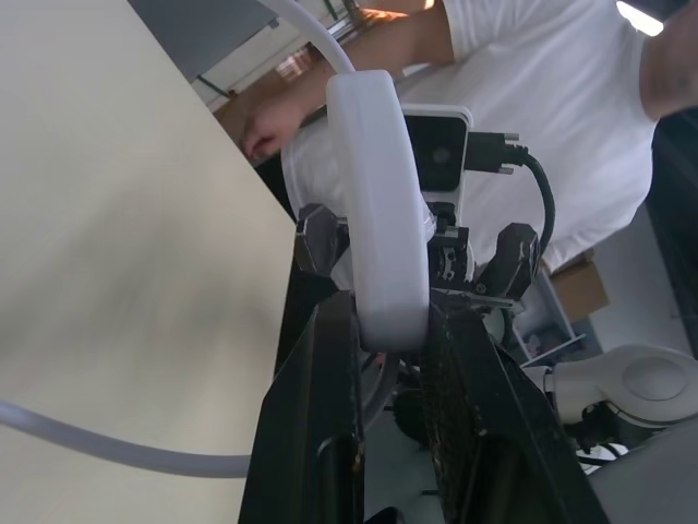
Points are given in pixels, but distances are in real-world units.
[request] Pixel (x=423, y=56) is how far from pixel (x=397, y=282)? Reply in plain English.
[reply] The real-world distance between pixel (x=397, y=282) and pixel (x=423, y=56) is approximately 0.732 m.
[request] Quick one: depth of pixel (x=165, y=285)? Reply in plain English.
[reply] Along the camera's viewing axis, pixel (x=165, y=285) is 0.342 m out.
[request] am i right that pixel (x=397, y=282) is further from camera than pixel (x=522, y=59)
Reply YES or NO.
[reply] NO
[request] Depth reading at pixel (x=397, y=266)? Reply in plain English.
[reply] In camera coordinates, pixel (x=397, y=266) has a depth of 0.085 m.
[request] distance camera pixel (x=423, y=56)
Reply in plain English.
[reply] Pixel (x=423, y=56) has a depth from the camera of 0.716 m.
